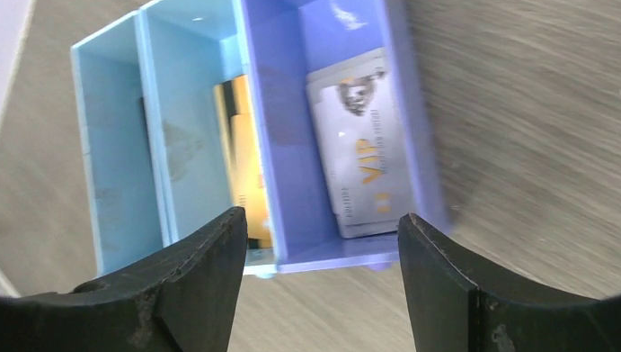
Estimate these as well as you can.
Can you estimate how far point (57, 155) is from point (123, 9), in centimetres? 17 cm
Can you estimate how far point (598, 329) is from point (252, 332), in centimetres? 29 cm
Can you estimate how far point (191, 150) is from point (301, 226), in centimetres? 10 cm
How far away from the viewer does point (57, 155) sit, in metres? 0.41 m
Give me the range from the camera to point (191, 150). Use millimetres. 259 mm
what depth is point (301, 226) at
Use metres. 0.21 m
